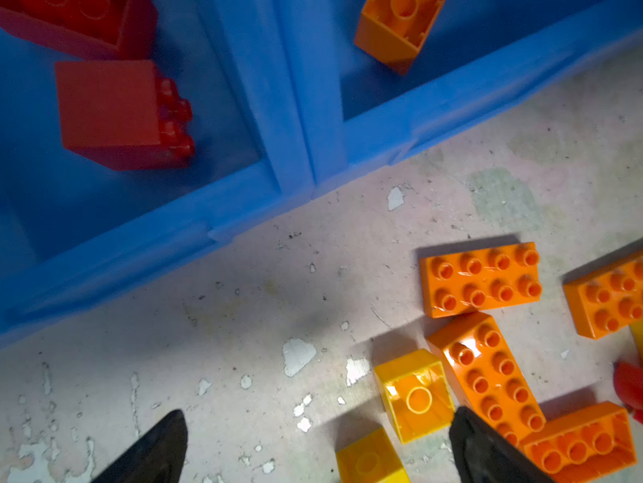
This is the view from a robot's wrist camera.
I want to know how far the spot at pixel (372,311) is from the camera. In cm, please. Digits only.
15

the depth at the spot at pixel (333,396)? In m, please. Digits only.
0.15

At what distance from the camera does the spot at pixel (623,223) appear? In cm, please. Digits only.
17

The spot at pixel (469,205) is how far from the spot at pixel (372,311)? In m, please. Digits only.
0.08

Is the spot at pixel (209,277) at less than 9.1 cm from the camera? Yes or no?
No.

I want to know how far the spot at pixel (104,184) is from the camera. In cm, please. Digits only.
14

